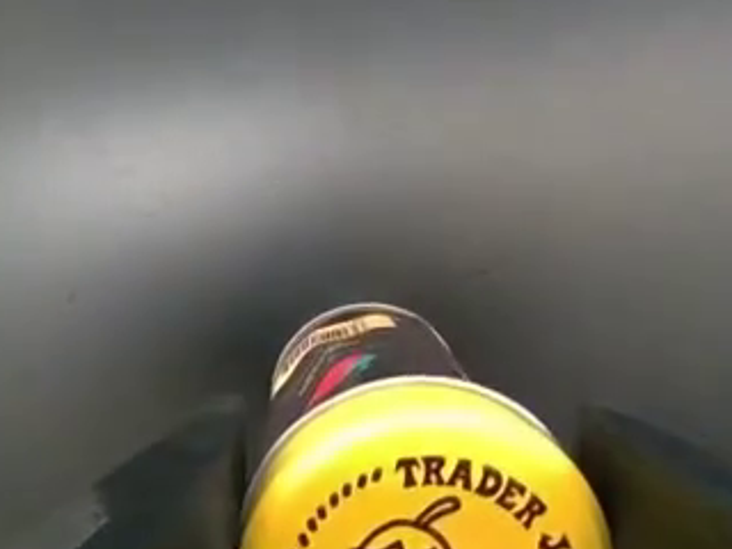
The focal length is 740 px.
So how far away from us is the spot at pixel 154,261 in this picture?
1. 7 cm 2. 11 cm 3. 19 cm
3. 19 cm

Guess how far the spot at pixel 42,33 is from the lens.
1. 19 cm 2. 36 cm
1. 19 cm

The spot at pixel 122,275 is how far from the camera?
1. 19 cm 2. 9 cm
1. 19 cm

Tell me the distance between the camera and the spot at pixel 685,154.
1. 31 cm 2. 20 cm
2. 20 cm

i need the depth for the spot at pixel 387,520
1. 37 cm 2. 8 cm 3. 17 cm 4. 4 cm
2. 8 cm

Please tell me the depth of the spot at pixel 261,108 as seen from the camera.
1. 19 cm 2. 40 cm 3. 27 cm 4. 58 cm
1. 19 cm

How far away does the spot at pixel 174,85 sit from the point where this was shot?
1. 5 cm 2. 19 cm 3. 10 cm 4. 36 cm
2. 19 cm

